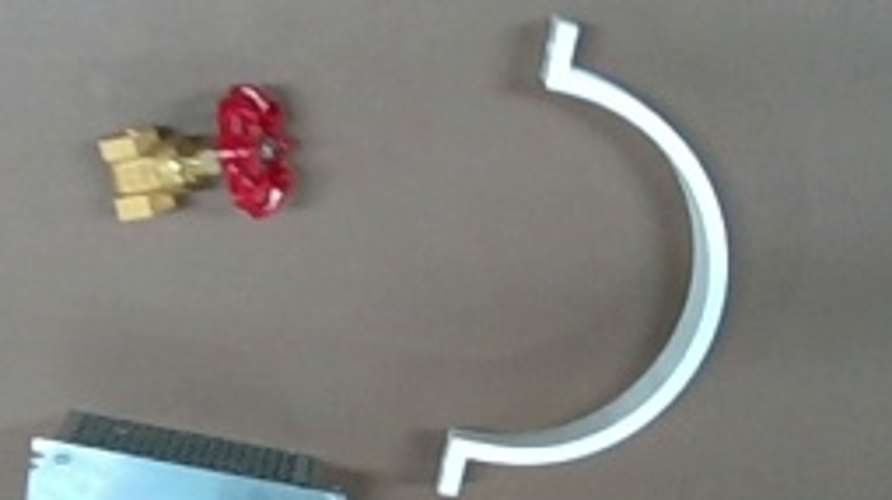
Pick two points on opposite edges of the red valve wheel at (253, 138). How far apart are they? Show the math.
Actual size ≈ 5.0 cm
Opposite edges: (253, 85), (253, 215)
Size in pixels = 215 − 85 = 130 px
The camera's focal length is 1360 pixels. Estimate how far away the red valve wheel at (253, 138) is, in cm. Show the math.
Depth = focal length × actual size ÷ size in pixels = 1360 × 5.0 ÷ 130 = 52.3 cm
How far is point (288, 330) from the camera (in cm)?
57.5
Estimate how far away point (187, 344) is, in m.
0.580
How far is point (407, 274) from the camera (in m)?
0.565
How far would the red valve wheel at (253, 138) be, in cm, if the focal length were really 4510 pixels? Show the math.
Depth = focal length × actual size ÷ size in pixels = 4510 × 5.0 ÷ 130 = 173.5 cm
